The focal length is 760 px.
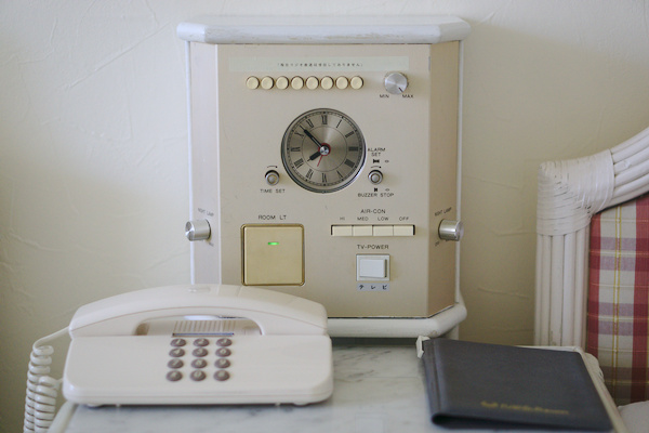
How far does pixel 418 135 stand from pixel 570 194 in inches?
9.6

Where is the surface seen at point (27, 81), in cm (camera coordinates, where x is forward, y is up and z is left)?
(122, 22, 48)

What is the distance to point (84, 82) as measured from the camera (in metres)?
1.22

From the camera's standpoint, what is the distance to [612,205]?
1.10 metres

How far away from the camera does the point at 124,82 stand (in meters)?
1.22

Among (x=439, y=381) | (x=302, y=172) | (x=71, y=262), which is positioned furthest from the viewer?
(x=71, y=262)

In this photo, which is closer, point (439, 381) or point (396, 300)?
point (439, 381)

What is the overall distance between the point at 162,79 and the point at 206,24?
206 millimetres

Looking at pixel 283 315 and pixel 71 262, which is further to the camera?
pixel 71 262

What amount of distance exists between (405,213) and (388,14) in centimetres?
34

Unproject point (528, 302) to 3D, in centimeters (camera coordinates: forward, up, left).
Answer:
(131, -15, -35)

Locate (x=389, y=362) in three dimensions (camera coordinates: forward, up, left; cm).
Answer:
(104, -20, -9)

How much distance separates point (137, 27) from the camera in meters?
1.21

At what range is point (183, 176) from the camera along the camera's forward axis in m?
1.26

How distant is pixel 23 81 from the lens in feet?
4.01

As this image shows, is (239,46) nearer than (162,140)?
Yes

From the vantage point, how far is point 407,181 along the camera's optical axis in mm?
1072

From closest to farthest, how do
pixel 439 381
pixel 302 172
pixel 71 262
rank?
pixel 439 381 < pixel 302 172 < pixel 71 262

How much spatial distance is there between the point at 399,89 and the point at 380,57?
0.05 metres

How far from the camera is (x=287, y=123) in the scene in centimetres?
106

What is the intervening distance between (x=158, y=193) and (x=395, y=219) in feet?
1.39

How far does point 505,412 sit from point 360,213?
36cm

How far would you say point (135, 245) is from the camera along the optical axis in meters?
1.29
